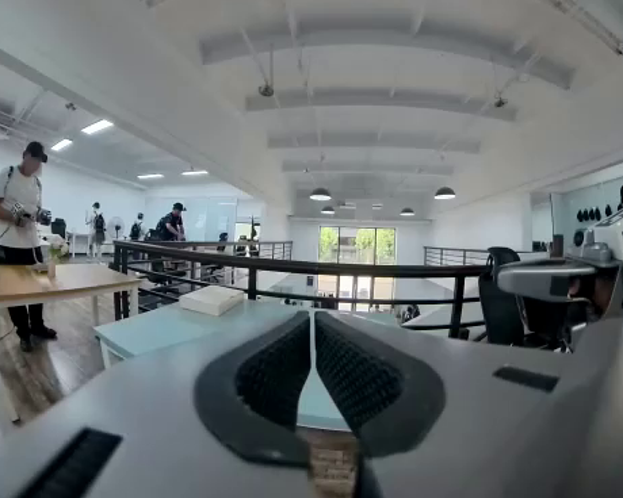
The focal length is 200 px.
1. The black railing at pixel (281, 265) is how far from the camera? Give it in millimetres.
1315
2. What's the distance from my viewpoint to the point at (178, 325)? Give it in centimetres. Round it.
78
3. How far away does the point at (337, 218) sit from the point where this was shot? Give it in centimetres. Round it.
623
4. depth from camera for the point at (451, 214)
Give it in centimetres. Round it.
571
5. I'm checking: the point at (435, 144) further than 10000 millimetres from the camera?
No
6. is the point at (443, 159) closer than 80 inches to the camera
No
